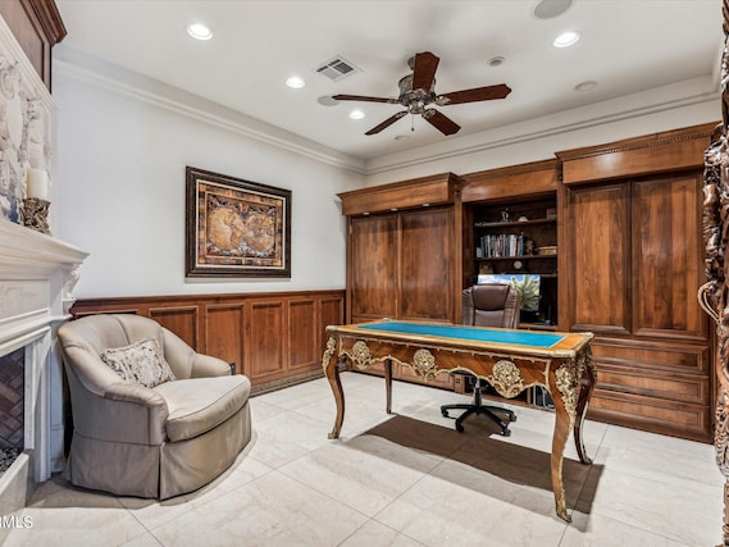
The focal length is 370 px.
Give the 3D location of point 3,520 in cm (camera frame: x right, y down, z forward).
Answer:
(-169, 116, 168)

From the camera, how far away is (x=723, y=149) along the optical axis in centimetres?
81

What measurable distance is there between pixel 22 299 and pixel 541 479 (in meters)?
3.15

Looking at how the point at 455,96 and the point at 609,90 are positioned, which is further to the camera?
the point at 609,90

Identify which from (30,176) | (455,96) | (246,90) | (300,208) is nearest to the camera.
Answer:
(30,176)

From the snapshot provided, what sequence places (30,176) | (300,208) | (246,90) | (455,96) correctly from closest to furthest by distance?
(30,176) < (455,96) < (246,90) < (300,208)

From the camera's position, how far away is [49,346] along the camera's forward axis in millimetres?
2279

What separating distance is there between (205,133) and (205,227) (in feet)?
3.09

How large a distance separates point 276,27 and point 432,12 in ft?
3.53

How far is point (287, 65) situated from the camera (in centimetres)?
308

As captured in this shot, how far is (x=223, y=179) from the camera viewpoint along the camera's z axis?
3768mm

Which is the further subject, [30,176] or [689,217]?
[689,217]

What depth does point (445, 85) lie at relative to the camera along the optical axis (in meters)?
3.47

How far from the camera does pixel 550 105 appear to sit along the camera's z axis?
3934 mm

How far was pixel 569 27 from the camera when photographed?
2699 mm

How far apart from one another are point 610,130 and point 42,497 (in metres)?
5.39

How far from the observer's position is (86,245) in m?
2.87

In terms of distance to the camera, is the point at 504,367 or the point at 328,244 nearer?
the point at 504,367

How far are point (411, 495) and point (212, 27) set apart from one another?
3.32 m

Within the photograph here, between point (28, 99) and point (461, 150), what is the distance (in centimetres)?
420

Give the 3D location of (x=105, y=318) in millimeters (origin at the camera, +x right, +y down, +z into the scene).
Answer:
(-1924, 333, 2696)

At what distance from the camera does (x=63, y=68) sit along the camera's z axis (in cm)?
273

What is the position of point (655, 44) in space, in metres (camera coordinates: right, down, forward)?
(2.19, -1.73, 2.91)
